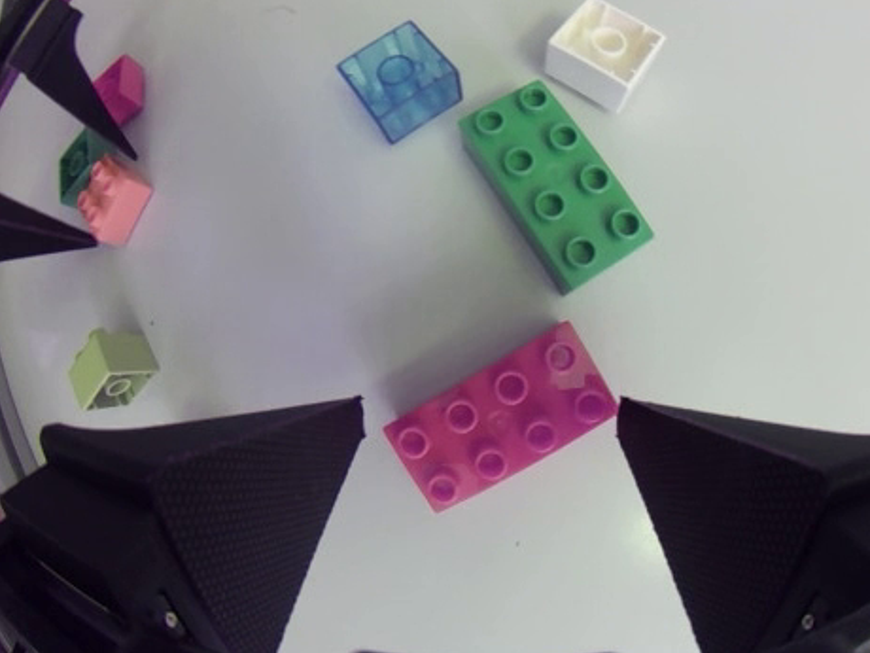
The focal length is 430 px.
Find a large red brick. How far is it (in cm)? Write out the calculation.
Pixel: (498, 440)
Endpoints: (409, 474), (595, 364)
Span in the image = sqrt((595 - 409)^2 + (474 - 364)^2) = 216 px
Real span: about 6.3 cm
Depth = focal length * real span / span in the image = 430 * 6.3 / 216 = 12.5 cm
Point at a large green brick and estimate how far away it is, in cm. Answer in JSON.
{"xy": [556, 184], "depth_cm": 12.4}
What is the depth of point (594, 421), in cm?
11.5
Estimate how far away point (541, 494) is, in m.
0.134
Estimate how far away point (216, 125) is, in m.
0.149
